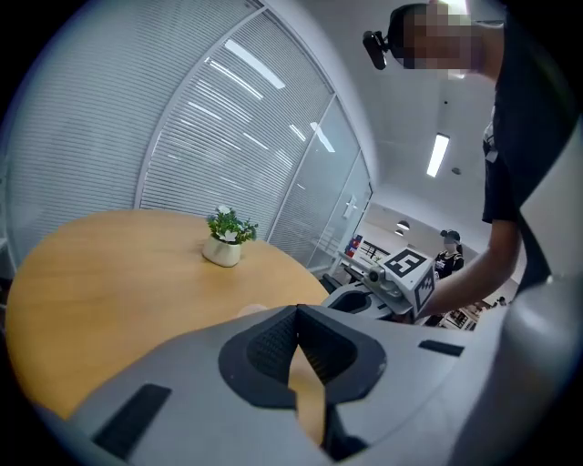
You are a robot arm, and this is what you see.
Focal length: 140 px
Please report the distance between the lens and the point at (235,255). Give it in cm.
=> 43.6 cm
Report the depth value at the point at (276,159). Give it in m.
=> 1.076 m
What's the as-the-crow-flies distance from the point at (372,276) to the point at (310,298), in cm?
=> 30.3 cm
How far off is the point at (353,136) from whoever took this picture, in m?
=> 1.679 m
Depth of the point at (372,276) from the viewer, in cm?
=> 20.8 cm
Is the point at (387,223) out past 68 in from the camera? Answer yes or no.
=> yes
